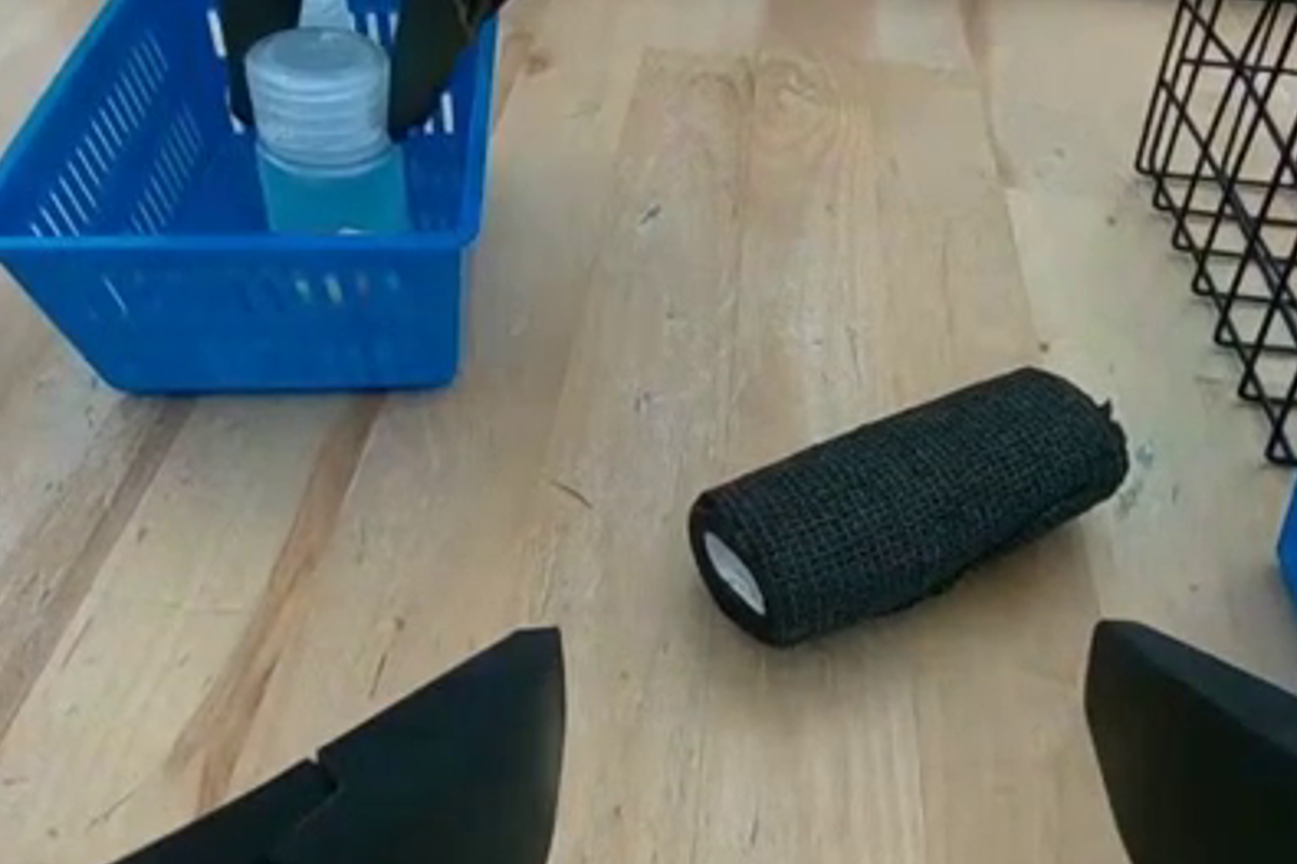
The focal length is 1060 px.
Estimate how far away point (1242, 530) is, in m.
0.281
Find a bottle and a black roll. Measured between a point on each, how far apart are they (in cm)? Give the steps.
Bottle: at (316, 67), depth ≈ 23.8 cm
Black roll: at (835, 533), depth ≈ 22.7 cm
Offset in the image plane ≈ 15.7 cm
Depth offset = 23.8 − 22.7 = 1.1 cm
Straight-line distance = √(offset in the image plane² + depth offset²) = √(15.7² + 1.1²) = 15.7 cm
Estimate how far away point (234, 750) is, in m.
0.215
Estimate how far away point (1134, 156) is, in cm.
41.0
